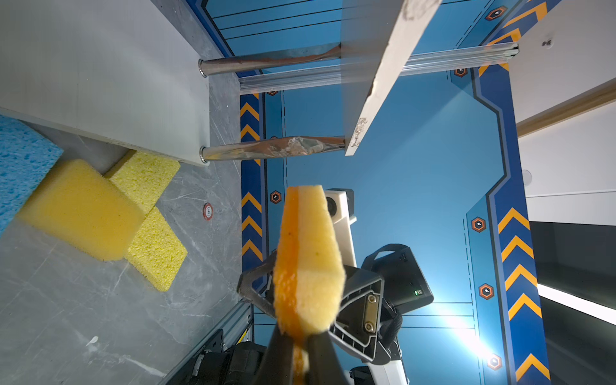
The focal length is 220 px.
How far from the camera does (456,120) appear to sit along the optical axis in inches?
29.10

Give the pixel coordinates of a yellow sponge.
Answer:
[308, 266]

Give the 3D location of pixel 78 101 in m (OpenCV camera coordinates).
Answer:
(-0.212, -0.078, 0.207)

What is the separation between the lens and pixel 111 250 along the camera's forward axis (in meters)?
0.273

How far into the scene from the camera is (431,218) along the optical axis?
28.48 inches

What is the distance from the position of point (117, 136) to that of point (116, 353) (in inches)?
10.90

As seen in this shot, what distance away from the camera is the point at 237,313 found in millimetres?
651

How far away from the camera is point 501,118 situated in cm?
72.1

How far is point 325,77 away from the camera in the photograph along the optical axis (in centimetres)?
79.2

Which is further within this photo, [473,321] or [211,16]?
[473,321]

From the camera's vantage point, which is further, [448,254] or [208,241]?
[448,254]

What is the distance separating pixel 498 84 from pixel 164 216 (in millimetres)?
1052

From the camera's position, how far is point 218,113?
24.27 inches

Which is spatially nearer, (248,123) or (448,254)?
(448,254)

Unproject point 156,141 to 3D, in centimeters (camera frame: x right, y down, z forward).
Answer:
(-20.1, -6.2, 30.1)

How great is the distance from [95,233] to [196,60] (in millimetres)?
318

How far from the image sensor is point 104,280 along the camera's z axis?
11.28 inches

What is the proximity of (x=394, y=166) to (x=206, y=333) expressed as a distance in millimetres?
719
